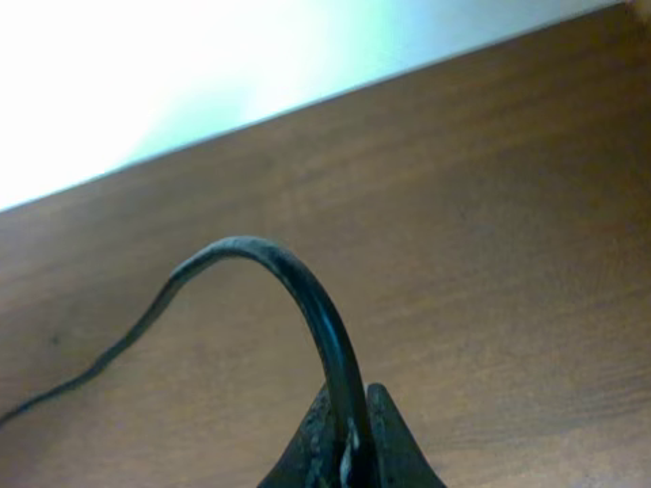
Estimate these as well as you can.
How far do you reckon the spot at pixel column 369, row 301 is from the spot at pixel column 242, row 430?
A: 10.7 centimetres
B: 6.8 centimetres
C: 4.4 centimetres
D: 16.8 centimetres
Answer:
D
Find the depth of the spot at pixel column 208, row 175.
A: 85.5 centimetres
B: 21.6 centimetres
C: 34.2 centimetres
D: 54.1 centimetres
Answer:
D
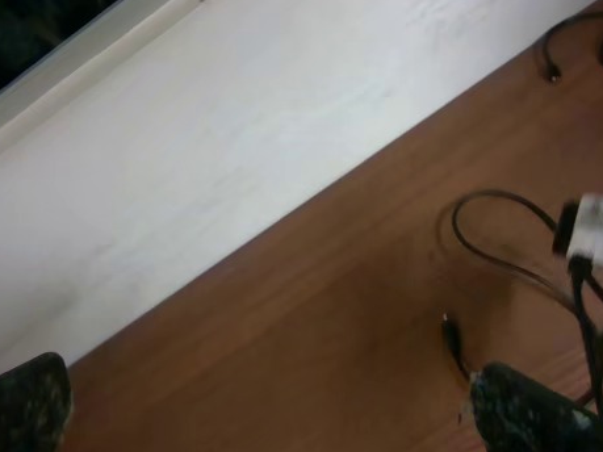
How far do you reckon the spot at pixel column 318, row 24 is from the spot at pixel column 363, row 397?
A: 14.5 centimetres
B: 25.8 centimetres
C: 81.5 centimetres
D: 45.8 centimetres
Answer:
D
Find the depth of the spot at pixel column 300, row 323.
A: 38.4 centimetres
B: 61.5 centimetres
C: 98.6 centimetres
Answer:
B
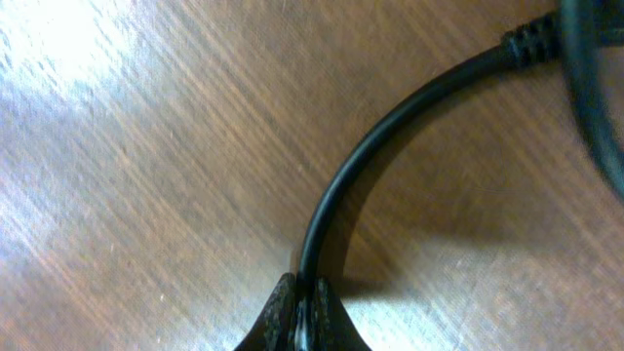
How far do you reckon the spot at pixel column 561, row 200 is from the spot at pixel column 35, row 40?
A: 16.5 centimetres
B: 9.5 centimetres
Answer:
A
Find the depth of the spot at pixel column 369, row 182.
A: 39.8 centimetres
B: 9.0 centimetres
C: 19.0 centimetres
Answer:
B
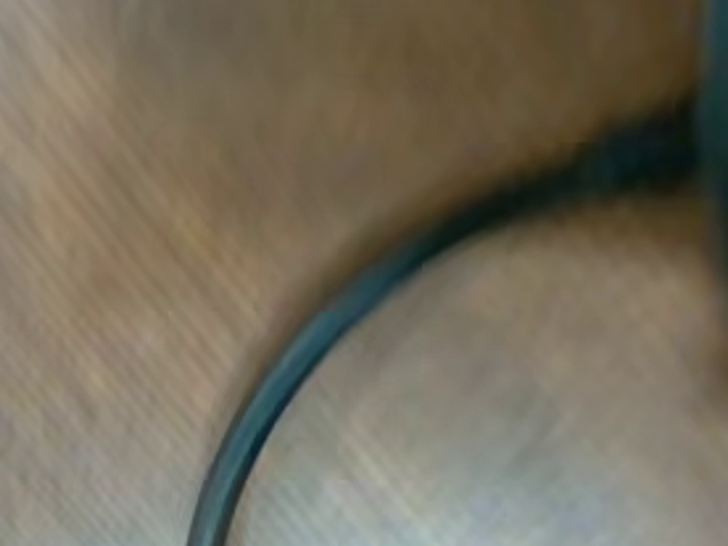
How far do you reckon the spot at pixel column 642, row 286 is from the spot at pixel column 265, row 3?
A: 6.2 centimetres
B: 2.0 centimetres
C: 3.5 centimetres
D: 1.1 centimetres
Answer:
A
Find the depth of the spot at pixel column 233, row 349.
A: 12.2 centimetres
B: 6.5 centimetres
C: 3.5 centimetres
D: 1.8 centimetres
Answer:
A
